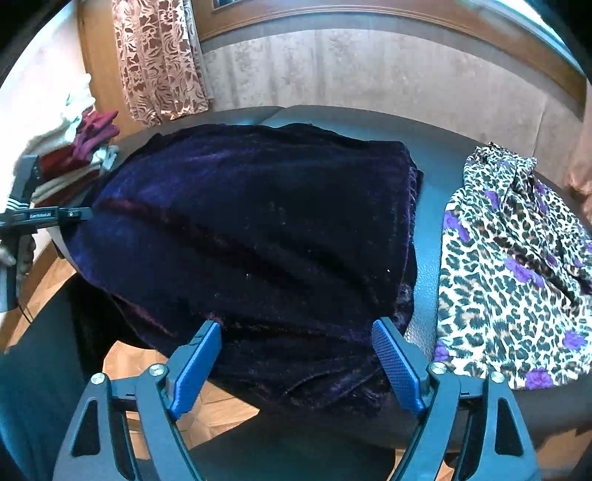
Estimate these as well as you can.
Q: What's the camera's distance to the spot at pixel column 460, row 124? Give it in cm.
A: roughly 46.1cm
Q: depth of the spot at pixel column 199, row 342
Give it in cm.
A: roughly 8.6cm
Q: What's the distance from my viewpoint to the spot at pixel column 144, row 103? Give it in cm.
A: roughly 63.4cm
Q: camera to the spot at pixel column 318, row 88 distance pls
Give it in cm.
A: roughly 59.4cm
